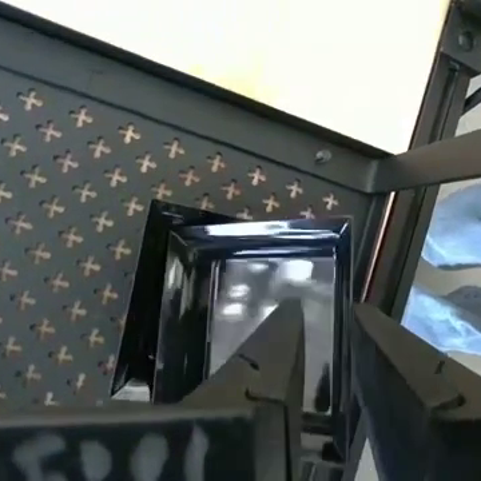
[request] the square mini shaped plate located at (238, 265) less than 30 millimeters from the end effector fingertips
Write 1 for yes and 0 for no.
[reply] 0
